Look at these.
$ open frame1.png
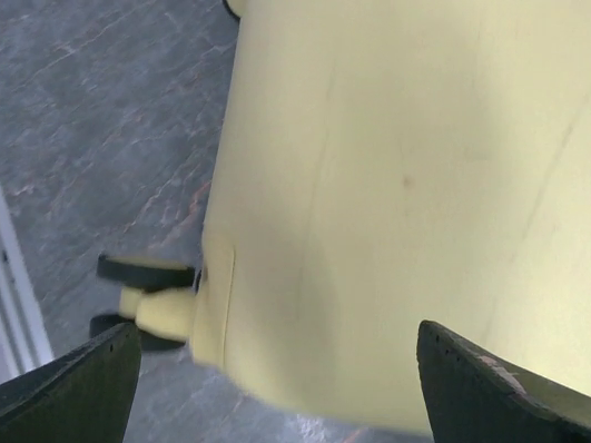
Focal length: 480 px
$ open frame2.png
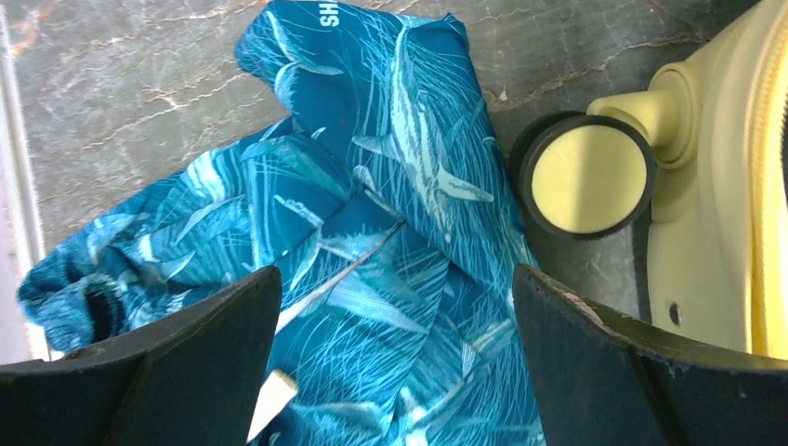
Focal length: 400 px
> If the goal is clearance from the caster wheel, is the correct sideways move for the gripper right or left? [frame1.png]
Right.
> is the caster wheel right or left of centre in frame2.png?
Right.
